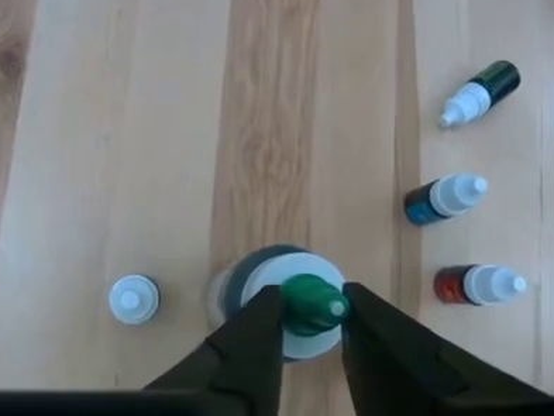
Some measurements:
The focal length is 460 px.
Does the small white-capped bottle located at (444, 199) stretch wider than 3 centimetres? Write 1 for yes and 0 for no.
0
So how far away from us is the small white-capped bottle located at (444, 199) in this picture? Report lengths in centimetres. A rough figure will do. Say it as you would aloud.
Twenty centimetres.
